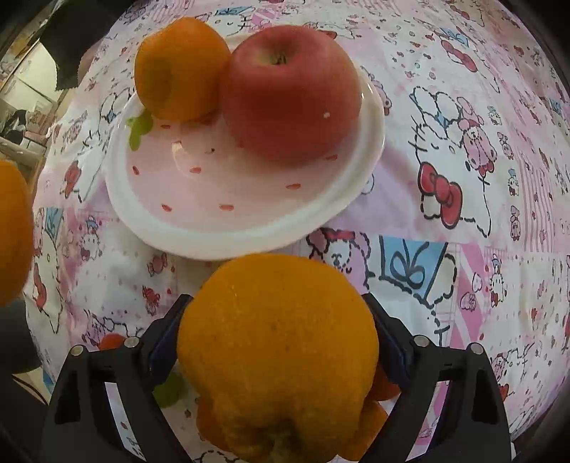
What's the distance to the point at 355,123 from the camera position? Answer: about 10.7 cm
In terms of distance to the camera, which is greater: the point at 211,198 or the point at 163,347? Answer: the point at 211,198
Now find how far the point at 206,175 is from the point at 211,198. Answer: about 1.9 cm
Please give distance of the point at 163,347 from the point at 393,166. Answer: about 16.1 cm
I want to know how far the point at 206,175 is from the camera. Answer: about 14.0 cm
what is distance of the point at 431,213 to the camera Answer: about 11.8 cm
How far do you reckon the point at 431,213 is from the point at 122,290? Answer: about 22.3 cm
